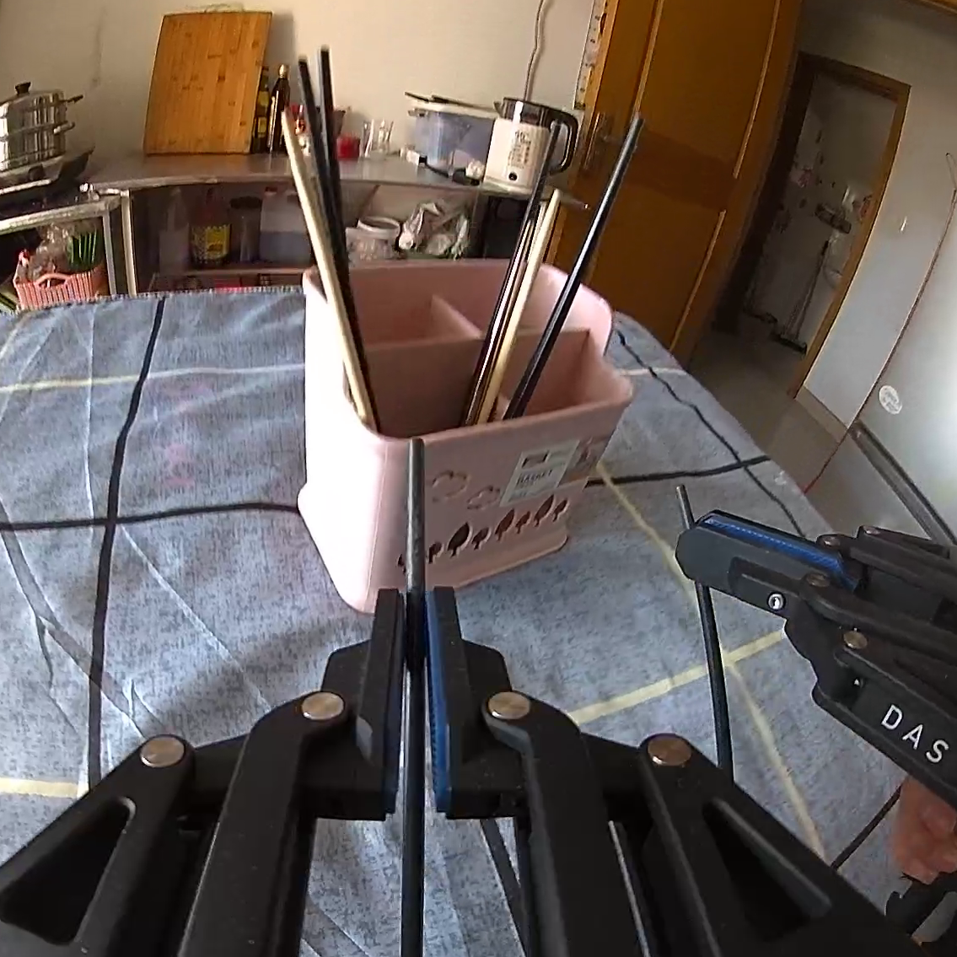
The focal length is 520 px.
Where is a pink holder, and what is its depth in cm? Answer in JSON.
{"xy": [501, 485], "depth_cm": 23.1}
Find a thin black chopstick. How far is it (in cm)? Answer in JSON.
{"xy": [519, 401], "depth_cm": 21.3}
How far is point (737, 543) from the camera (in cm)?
13.1
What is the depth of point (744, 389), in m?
2.228
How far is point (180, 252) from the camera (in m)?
1.235
